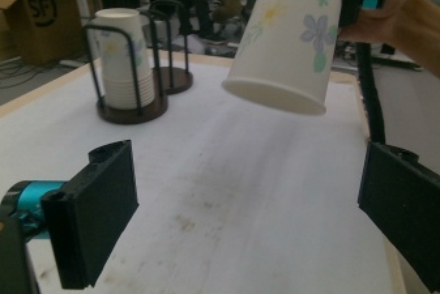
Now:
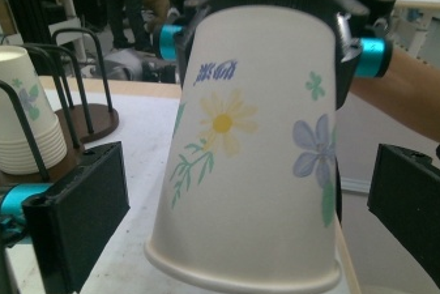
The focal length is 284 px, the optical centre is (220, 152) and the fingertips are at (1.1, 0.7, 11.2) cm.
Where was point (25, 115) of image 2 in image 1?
[134, 60]
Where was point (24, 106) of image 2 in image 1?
[133, 52]
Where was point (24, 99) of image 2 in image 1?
[133, 49]
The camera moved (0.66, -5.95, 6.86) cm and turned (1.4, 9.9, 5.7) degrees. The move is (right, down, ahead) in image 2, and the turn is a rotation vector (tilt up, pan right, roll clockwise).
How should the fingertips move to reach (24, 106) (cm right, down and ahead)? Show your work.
Match in image 1: (133, 52)
Lens distortion: small
With the camera's turn undone = (133, 52) rotated by (-1.4, -9.9, -5.7) degrees = (67, 65)
Disparity in x = 67 - 24 = 43 px
Pixels from centre = 67 - 220 = -153 px
Depth = (focal length * move right - pixels from centre * move ahead) / disparity = (284 * 0.66 - (-153) * 6.86) / 43 = (187.44 - (-1049.58)) / 43 = 1237.02 / 43 = 28.8 cm
Right of the camera ≈ -20.2 cm
Down from the camera ≈ -4.7 cm
From the fingertips = (right, down, depth) - fingertips = (-20.2, -4.7, 28.8) - (1.1, 0.7, 11.2) = (-21.3, -5.4, 17.6) cm
If I closed now, would that point be between the fingertips? no
